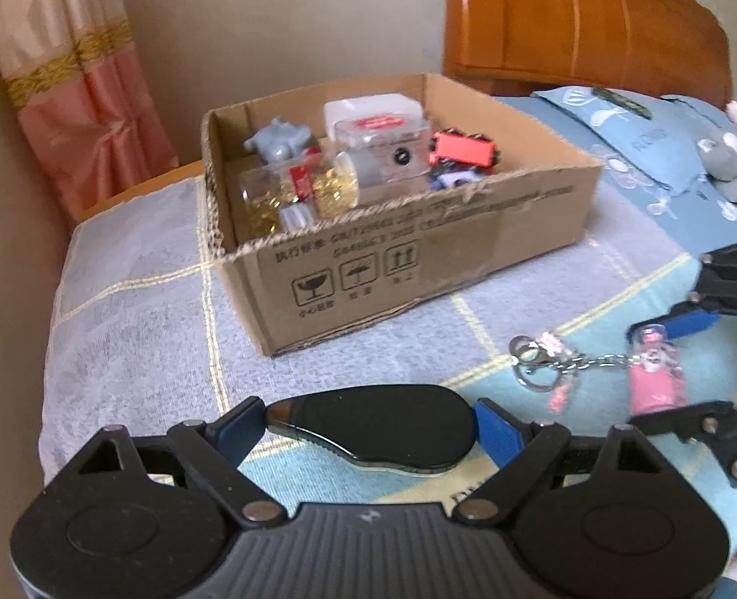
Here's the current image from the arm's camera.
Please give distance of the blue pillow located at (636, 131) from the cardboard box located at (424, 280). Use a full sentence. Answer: The direct distance between the blue pillow located at (636, 131) and the cardboard box located at (424, 280) works out to 755 mm.
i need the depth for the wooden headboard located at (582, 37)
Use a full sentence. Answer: The range from the camera to the wooden headboard located at (582, 37) is 695 mm.
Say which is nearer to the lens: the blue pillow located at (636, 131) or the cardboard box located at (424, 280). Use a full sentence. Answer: Of the two, the blue pillow located at (636, 131) and the cardboard box located at (424, 280), the one nearest the camera is the cardboard box.
